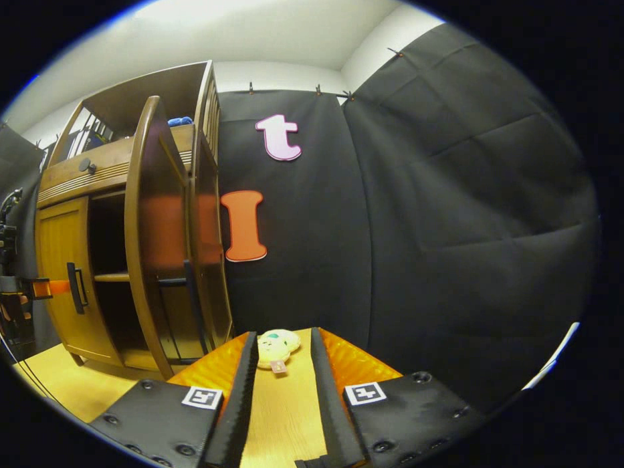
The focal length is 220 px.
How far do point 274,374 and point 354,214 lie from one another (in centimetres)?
72.3

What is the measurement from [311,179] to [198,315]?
2.577ft

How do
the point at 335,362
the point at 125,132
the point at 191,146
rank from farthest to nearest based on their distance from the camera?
1. the point at 125,132
2. the point at 191,146
3. the point at 335,362

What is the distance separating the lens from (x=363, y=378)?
7.0cm

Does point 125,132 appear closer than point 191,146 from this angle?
No

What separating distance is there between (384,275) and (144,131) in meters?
0.90

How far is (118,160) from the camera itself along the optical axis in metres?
0.28

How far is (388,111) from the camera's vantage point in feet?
2.46

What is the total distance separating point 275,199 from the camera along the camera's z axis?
2.611 feet

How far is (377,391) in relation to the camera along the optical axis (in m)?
0.06

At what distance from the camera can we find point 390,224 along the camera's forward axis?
32.73 inches

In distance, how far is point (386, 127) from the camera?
0.79 m

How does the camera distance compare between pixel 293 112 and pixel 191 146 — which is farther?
pixel 293 112

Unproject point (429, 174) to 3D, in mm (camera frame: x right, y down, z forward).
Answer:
(421, -235, 656)

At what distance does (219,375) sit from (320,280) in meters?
0.77

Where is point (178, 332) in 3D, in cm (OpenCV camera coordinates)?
(-11.5, 10.0, 14.4)

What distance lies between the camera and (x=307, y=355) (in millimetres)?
530

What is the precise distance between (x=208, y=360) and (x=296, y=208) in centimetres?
76.0

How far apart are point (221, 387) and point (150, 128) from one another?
193 millimetres

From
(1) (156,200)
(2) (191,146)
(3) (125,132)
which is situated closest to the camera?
(1) (156,200)

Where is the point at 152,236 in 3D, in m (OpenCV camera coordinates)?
(-0.121, 0.001, 0.132)

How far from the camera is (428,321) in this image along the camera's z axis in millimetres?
635

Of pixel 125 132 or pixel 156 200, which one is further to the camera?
pixel 125 132
